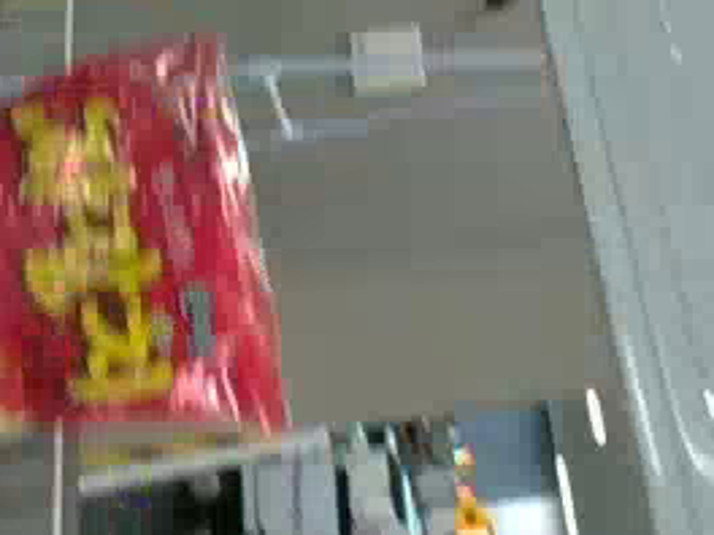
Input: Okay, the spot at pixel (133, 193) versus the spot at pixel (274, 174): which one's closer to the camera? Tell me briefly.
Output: The spot at pixel (133, 193) is closer.
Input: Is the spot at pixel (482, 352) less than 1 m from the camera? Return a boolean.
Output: false
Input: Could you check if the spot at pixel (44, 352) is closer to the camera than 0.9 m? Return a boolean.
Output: true
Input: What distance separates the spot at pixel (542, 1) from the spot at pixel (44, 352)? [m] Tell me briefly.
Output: I'd say 0.301 m.
